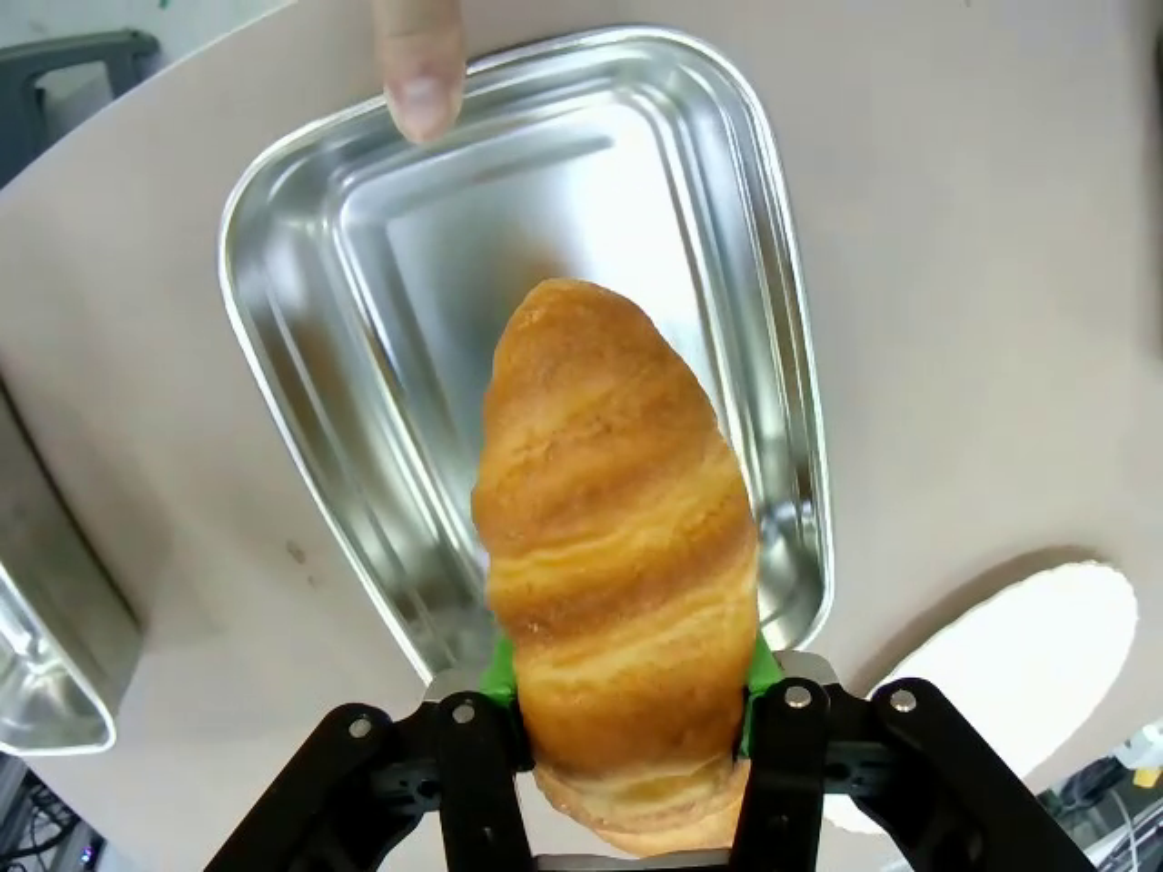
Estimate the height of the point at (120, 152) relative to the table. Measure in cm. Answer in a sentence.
It's 0.0 cm up.

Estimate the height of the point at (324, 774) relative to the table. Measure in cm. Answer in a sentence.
It's 13.5 cm up.

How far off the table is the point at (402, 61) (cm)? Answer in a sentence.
Its height is 6.3 cm.

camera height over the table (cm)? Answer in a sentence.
It's 19.4 cm up.

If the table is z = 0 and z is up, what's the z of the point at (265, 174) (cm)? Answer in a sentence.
Its height is 5.2 cm.

